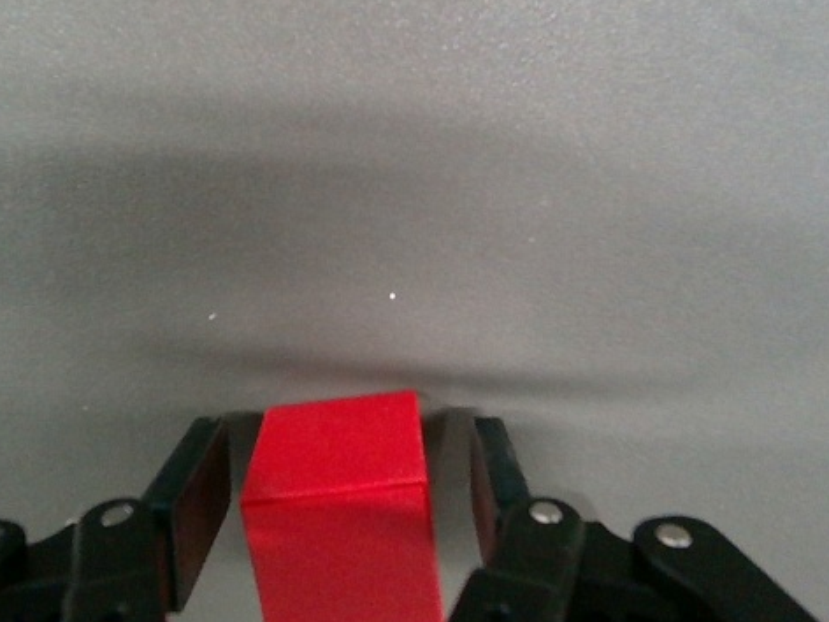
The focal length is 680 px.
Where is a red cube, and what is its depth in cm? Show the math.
Pixel: (341, 536)
Endpoints: (245, 532), (432, 510)
Apparent size = √((432 − 245)² + (532 − 510)²) = 188 px
True size ≈ 3.4 cm
Depth = focal length × true size / apparent size = 680 × 3.4 / 188 = 12.3 cm
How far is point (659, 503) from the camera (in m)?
0.166
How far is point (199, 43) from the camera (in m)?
0.141
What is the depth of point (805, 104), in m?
0.148
